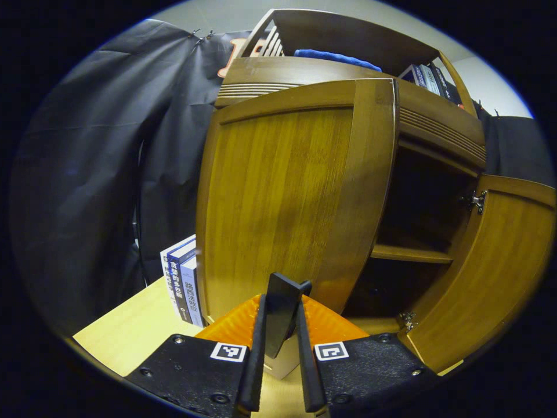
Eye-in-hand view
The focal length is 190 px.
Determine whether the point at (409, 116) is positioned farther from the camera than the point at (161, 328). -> no
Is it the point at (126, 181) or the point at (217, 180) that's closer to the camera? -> the point at (217, 180)
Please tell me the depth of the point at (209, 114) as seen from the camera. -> approximately 0.575 m
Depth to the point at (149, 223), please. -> approximately 0.584 m
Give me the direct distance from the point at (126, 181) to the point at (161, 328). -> approximately 0.548 m
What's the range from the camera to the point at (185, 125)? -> approximately 0.561 m
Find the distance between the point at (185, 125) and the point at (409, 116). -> approximately 0.684 m
